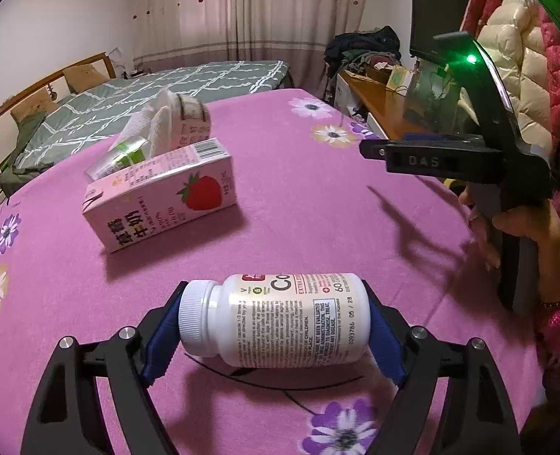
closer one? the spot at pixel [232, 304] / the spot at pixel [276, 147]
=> spot at pixel [232, 304]
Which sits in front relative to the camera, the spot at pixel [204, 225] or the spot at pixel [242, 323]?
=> spot at pixel [242, 323]
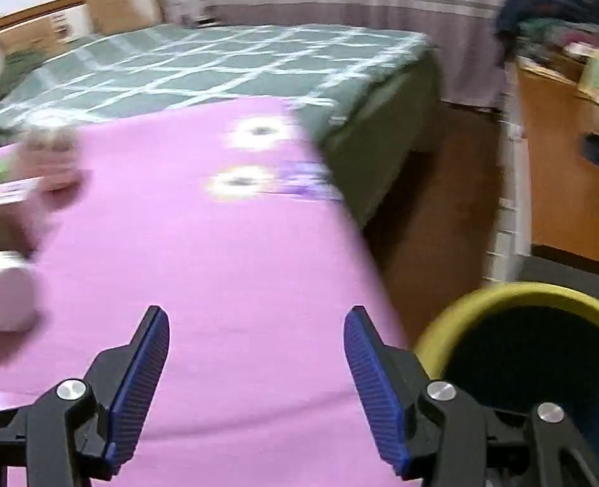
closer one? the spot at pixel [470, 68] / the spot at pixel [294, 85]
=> spot at pixel [294, 85]
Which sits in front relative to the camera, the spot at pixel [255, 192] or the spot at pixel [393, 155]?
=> spot at pixel [255, 192]
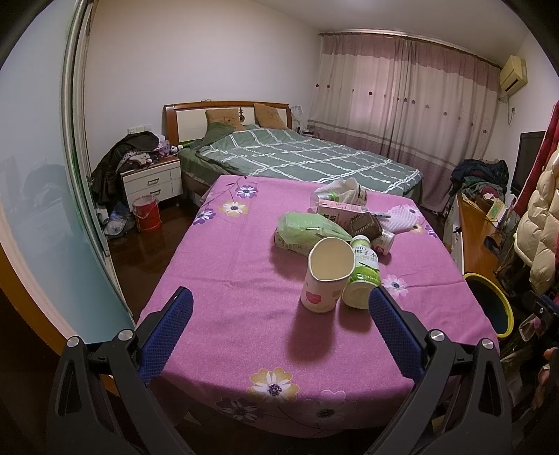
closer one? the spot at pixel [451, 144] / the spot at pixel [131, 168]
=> spot at pixel [131, 168]
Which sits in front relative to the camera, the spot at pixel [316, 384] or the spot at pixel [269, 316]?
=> spot at pixel [316, 384]
